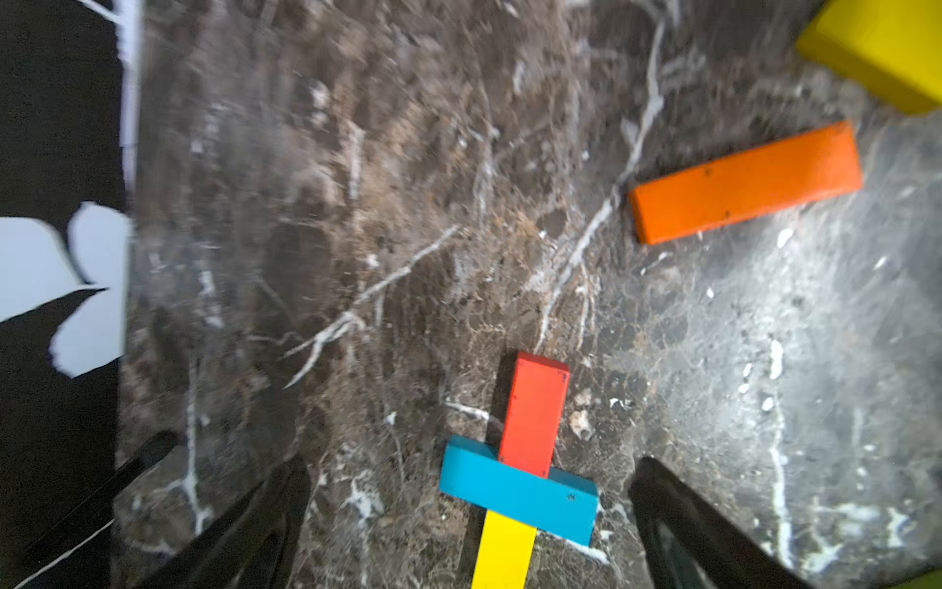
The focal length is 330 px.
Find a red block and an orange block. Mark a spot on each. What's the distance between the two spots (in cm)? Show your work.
Red block: pixel (541, 377), depth ~ 18.5 cm
Orange block: pixel (806, 168), depth ~ 14.9 cm
Difference across the image ~ 14.8 cm
Depth difference = 18.5 - 14.9 = 3.6 cm
Straight-line distance = sqrt(difference across the image**2 + depth difference**2) = sqrt(14.8**2 + 3.6**2) = 15.2 cm
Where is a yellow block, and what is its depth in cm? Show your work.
Position in the image: (505, 550)
Opposite edges: (479, 549), (530, 559)
Apparent span = sqrt((530 - 479)**2 + (559 - 549)**2) = 52 px
Real span ~ 3.1 cm
Depth = focal length * real span / apparent span = 330 * 3.1 / 52 = 19.7 cm
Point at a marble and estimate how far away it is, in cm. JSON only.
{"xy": [390, 160], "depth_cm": 21.2}
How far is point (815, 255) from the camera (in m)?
0.16
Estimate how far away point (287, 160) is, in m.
0.23
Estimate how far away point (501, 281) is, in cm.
20.1
